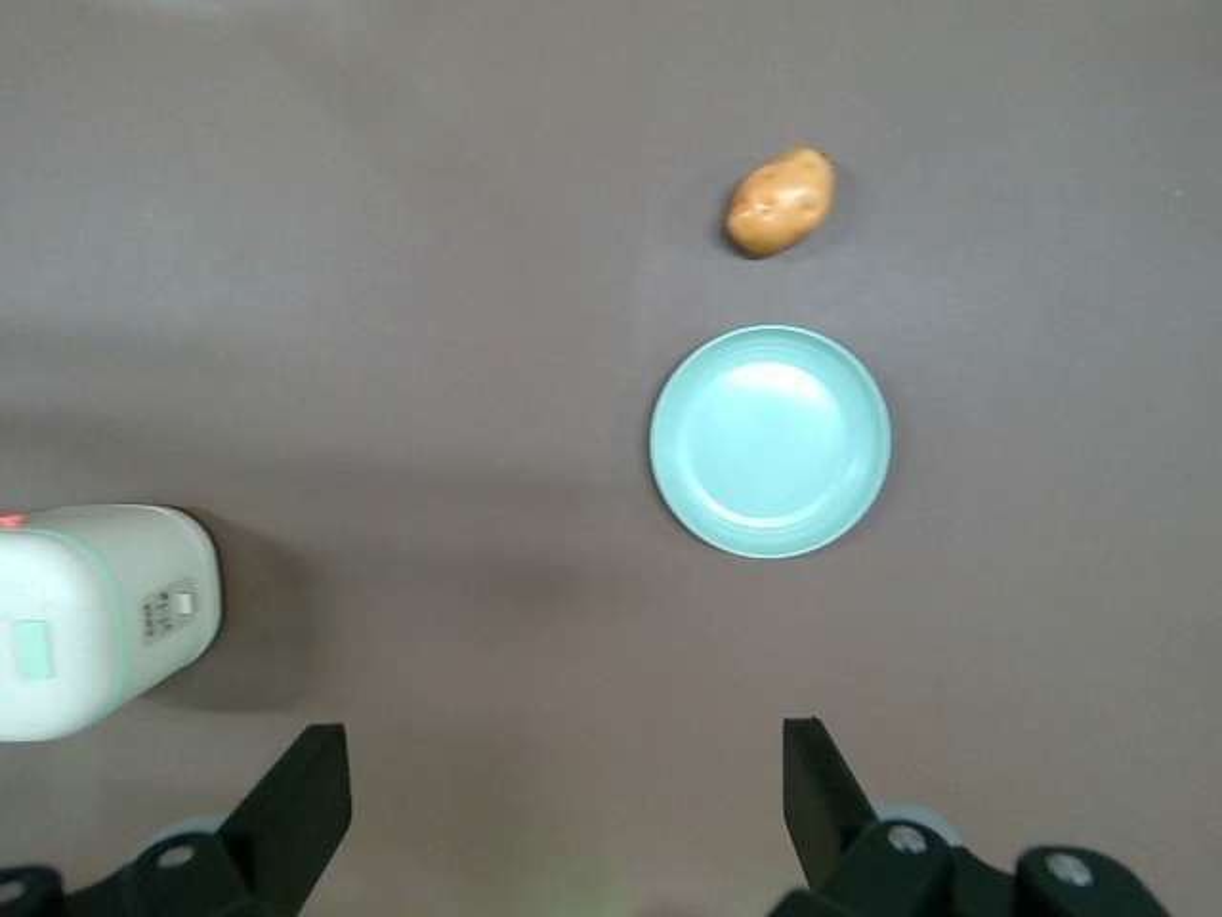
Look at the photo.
Prompt: Sanity check: how long is the potato at (783,201) really? Answer in millimeters.
Response: 93 mm

Prompt: What's the camera's distance to the pale green button at (31,635)? Answer in millimeters.
Response: 531 mm

Prompt: How wide is the potato at (783,201) from the gripper's point of view? Answer in millimeters.
Response: 63 mm

Prompt: Depth to the potato at (783,201), please. Answer in millimeters.
Response: 574 mm

